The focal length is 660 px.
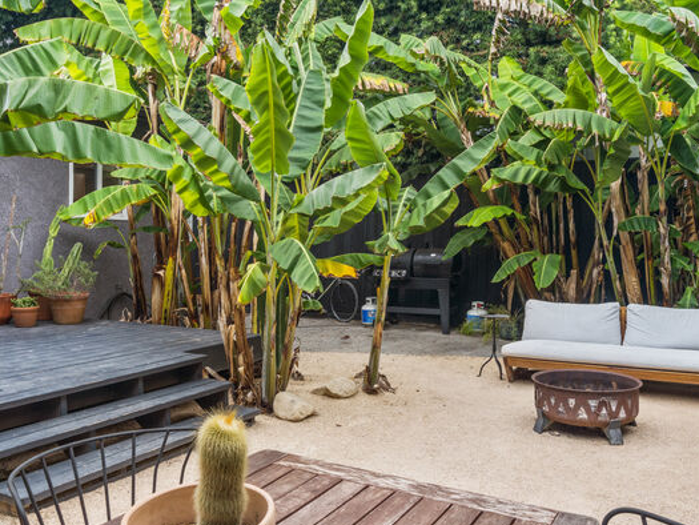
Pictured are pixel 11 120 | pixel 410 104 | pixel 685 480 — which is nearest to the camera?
pixel 11 120

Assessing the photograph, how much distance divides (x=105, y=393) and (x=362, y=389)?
229cm

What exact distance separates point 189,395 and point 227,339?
0.69 meters

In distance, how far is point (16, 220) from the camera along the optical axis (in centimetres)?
719

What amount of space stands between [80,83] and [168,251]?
12.6ft

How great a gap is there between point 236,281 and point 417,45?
3410 millimetres

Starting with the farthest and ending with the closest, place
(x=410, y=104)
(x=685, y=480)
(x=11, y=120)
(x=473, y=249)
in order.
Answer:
1. (x=473, y=249)
2. (x=410, y=104)
3. (x=685, y=480)
4. (x=11, y=120)

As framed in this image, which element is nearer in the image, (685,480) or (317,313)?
(685,480)

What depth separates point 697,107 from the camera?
524cm

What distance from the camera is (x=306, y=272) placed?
14.1 ft

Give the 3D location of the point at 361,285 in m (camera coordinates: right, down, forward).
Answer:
(0.19, 0.36, 10.35)

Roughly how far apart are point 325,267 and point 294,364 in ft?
6.52

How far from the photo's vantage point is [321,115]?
14.9 ft

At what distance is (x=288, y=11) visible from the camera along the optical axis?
6294 millimetres

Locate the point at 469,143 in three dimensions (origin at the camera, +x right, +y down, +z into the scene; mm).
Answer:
(1328, -1321, 7273)

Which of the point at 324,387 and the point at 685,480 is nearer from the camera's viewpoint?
the point at 685,480

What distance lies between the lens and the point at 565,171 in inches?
256

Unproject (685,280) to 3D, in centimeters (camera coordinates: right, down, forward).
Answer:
(346, 18, 673)

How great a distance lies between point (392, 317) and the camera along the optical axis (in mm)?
10120

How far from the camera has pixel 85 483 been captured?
3.52 m

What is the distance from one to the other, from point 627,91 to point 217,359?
403cm

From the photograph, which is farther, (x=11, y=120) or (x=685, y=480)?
(x=685, y=480)

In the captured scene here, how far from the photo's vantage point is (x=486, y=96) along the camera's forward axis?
7.35m
